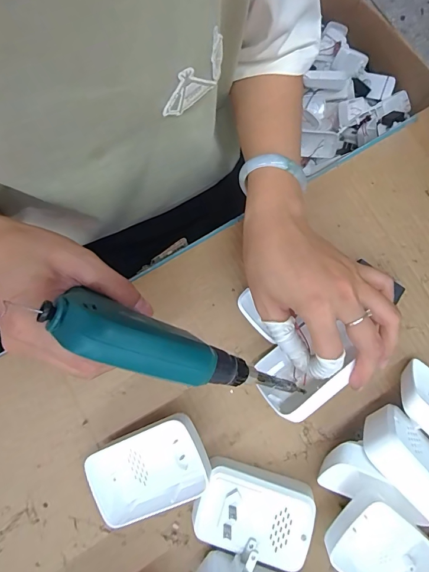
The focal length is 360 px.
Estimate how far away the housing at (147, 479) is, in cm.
28.7
